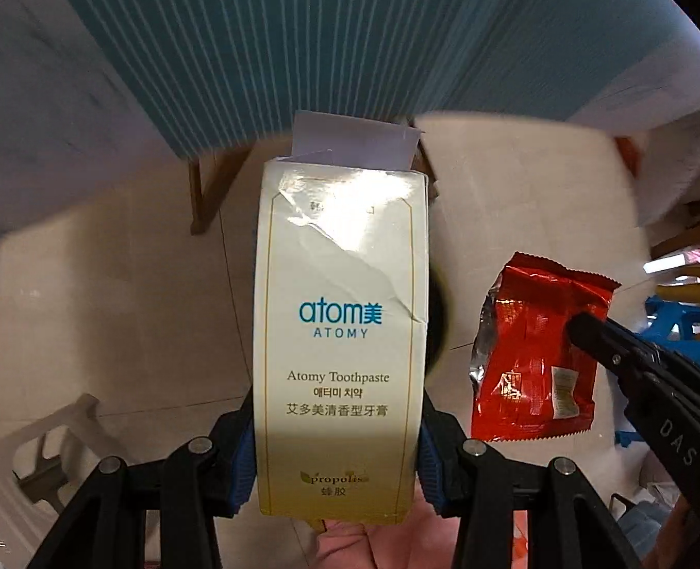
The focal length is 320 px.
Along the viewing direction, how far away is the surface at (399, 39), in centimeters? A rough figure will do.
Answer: 8 cm.
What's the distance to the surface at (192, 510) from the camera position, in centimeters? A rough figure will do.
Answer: 5 cm.
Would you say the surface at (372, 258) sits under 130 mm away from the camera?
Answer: Yes.
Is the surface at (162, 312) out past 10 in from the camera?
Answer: Yes.
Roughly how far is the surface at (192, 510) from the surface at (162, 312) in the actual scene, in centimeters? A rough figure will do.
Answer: 67 cm.
